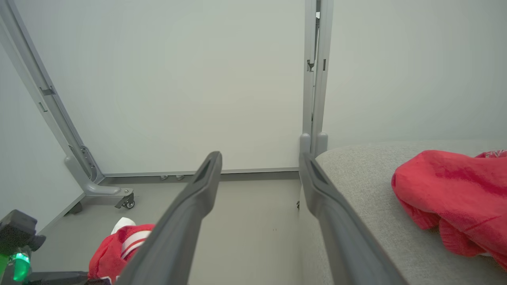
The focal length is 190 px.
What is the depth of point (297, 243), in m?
0.591
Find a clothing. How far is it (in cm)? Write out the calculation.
Pixel: (449, 185)
Edges: (449, 152), (449, 250)
Size in the image = 250 - 152 = 98 px
Actual size: about 10.3 cm
Distance = focal length * actual size / size in the image = 190 * 10.3 / 98 = 20.0 cm
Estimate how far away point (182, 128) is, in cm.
76.0
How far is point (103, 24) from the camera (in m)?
0.596
